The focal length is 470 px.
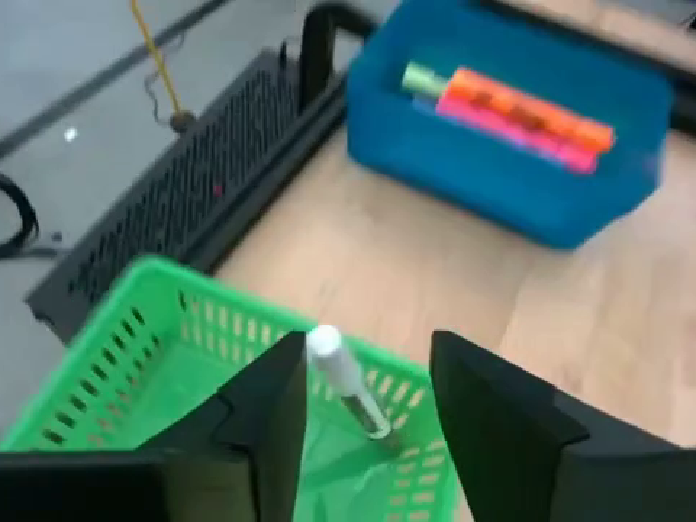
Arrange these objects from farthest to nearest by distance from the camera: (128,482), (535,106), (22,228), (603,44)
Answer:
(22,228) > (603,44) > (535,106) > (128,482)

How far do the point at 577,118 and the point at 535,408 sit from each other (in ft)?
1.04

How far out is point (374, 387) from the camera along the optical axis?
198mm

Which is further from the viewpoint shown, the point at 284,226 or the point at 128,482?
the point at 284,226

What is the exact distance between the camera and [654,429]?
24.8 centimetres

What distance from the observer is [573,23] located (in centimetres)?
43.2

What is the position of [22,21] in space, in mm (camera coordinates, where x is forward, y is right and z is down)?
(1649, -1196, -882)

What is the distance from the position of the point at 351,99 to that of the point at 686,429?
0.832 ft

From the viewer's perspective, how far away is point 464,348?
95 millimetres

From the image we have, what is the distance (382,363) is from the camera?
0.19m

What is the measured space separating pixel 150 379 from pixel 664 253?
0.32m

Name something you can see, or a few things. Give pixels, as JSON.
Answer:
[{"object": "white-bodied marker", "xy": [344, 380]}]

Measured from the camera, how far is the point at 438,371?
0.10 meters

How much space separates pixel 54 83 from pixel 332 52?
152.7 centimetres

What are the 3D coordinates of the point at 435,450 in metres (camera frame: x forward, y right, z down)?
(0.186, 0.034, 0.075)

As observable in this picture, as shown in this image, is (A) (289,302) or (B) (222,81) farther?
(B) (222,81)

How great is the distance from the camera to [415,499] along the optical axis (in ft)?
0.60

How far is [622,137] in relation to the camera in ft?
1.05
